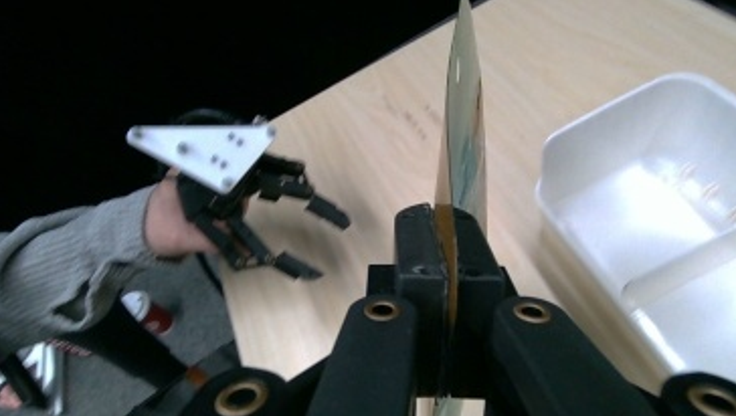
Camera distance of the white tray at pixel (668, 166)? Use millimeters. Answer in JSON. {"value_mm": 365}
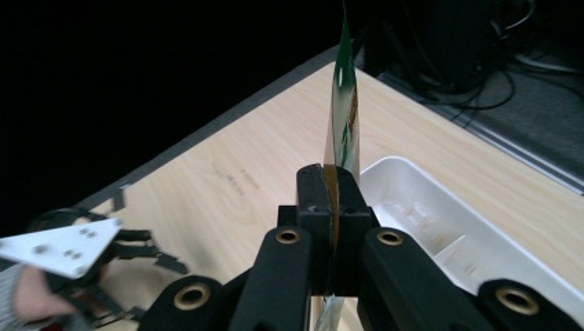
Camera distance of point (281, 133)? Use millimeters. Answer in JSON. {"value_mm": 534}
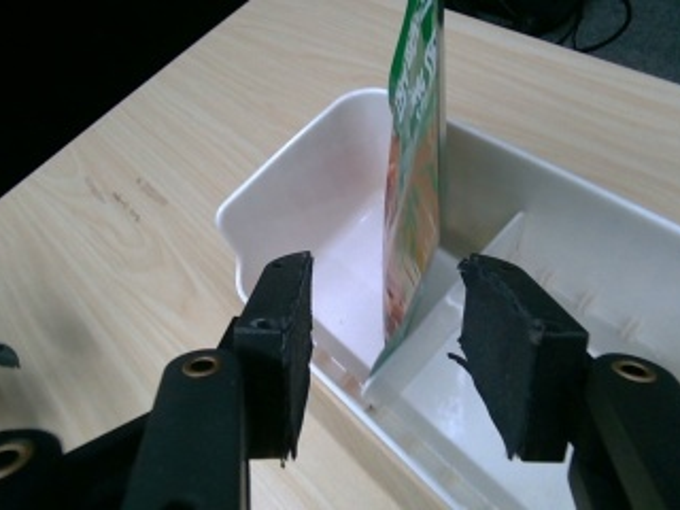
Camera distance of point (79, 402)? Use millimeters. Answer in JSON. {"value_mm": 321}
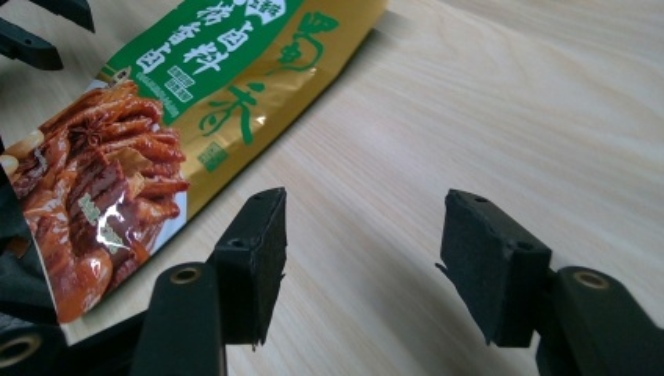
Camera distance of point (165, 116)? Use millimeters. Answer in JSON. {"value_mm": 199}
